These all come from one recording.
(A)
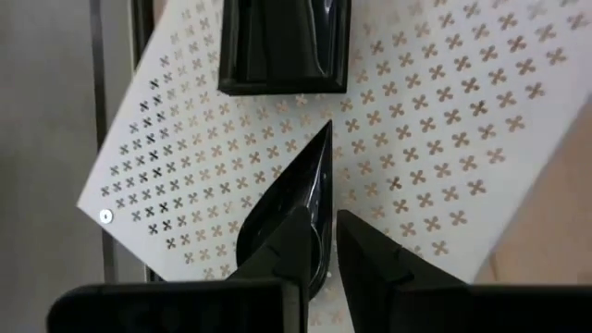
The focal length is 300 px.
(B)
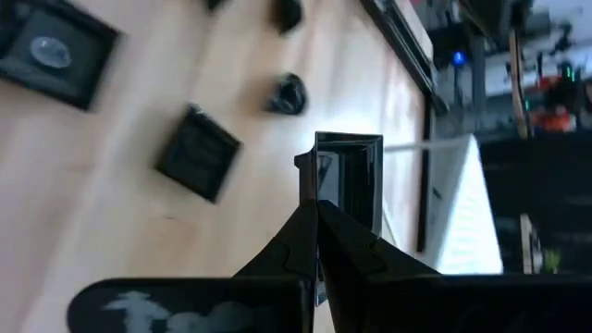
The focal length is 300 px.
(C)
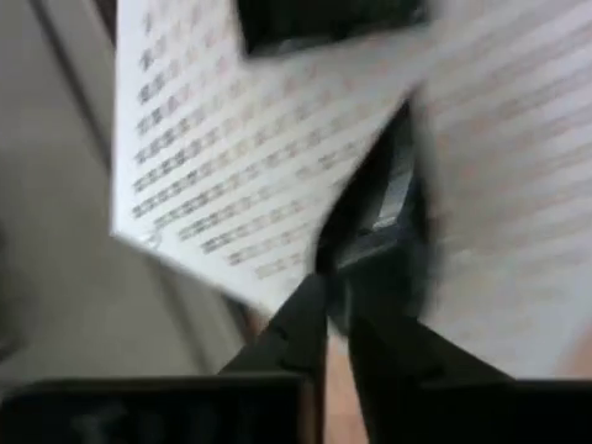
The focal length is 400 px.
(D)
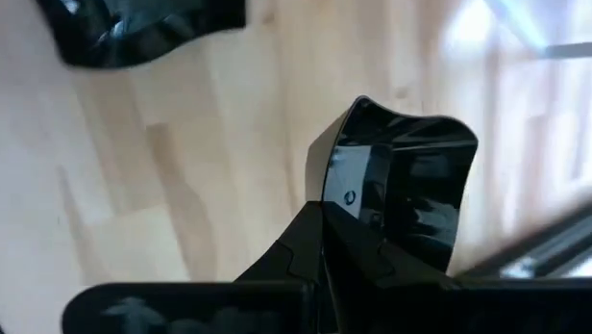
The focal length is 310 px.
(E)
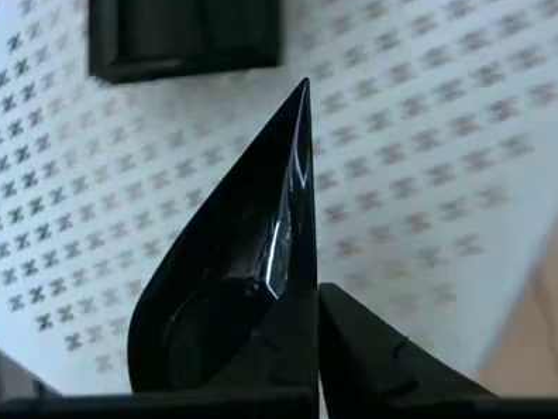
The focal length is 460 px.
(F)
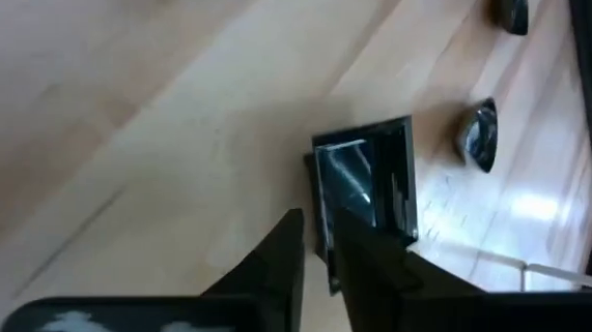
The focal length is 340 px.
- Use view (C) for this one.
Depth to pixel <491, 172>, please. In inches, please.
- About 5.6 inches
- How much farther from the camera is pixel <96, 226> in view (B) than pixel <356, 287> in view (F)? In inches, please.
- 4.5 inches
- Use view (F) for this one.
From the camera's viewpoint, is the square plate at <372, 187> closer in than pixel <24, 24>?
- Nope
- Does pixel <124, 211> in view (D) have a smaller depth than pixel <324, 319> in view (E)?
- Nope
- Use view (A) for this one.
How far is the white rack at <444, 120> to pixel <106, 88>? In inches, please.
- About 16.4 inches
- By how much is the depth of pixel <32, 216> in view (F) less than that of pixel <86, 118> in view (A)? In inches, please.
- 12.6 inches
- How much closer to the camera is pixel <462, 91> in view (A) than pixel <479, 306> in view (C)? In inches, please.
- 0.9 inches
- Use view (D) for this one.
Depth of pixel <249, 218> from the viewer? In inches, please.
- About 8.6 inches
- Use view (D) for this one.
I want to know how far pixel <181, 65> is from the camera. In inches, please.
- About 7.0 inches
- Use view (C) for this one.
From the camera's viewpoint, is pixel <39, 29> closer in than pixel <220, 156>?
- Nope
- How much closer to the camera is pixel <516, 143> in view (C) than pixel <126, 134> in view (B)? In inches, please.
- 3.1 inches
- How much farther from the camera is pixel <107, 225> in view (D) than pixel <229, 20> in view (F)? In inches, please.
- 2.7 inches
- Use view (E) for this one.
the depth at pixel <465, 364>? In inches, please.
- About 5.3 inches
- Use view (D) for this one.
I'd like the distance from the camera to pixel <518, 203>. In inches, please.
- About 14.0 inches
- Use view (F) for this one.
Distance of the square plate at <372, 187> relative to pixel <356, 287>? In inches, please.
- About 2.9 inches
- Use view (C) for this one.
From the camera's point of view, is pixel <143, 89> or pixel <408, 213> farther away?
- Pixel <143, 89>
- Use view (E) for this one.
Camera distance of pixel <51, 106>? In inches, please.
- About 7.4 inches
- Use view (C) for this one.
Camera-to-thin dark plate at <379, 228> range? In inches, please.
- About 5.7 inches
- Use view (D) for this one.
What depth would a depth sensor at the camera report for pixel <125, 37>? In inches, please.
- About 5.6 inches
